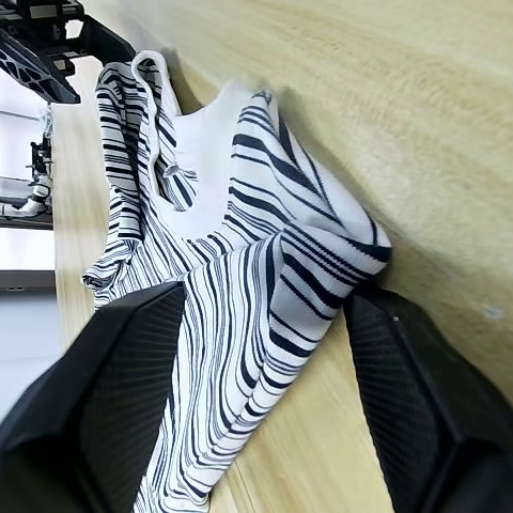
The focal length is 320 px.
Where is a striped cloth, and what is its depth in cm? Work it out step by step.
Pixel: (221, 205)
Opposite edges: (222, 473), (249, 92)
Size in pixels = √((249 − 222)² + (473 − 92)²) = 382 px
Actual size ≈ 16.6 cm
Depth = focal length × actual size / size in pixels = 320 × 16.6 / 382 = 13.9 cm
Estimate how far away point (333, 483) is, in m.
0.101
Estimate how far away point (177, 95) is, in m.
0.200
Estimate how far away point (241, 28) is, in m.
0.141
